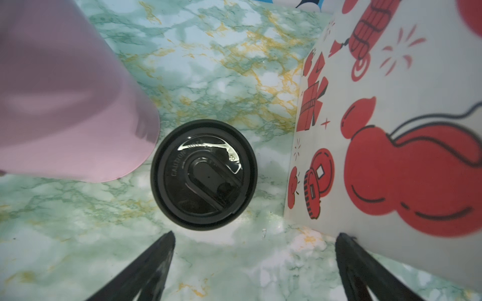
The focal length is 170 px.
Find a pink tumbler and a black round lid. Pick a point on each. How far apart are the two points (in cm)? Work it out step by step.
Pink tumbler: at (79, 116), depth ≈ 9.2 cm
Black round lid: at (204, 168), depth ≈ 14.1 cm
Gap in the image plane ≈ 6.4 cm
Depth gap = 14.1 − 9.2 = 4.9 cm
Distance = √(gap in the image plane² + depth gap²) = √(6.4² + 4.9²) = 8.1 cm
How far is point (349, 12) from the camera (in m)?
0.139
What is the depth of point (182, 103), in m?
0.197
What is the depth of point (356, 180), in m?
0.093
